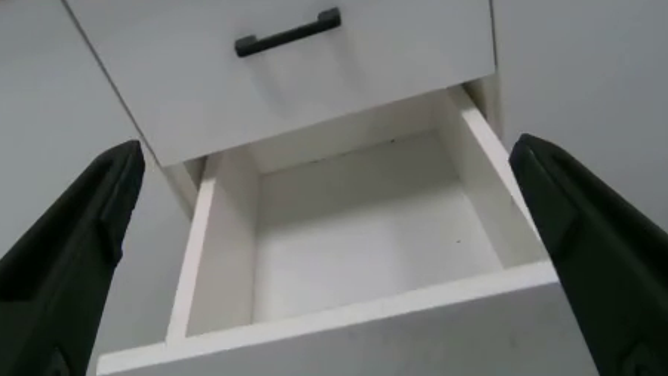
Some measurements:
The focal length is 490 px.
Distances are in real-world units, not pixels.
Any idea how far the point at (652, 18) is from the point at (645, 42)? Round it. 0.02 m
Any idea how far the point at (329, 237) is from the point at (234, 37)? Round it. 0.28 m
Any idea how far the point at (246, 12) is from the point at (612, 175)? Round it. 0.46 m
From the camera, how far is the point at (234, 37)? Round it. 0.46 m
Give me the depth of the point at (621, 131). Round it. 0.56 m
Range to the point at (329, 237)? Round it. 0.63 m
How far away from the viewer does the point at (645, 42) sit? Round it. 0.50 m
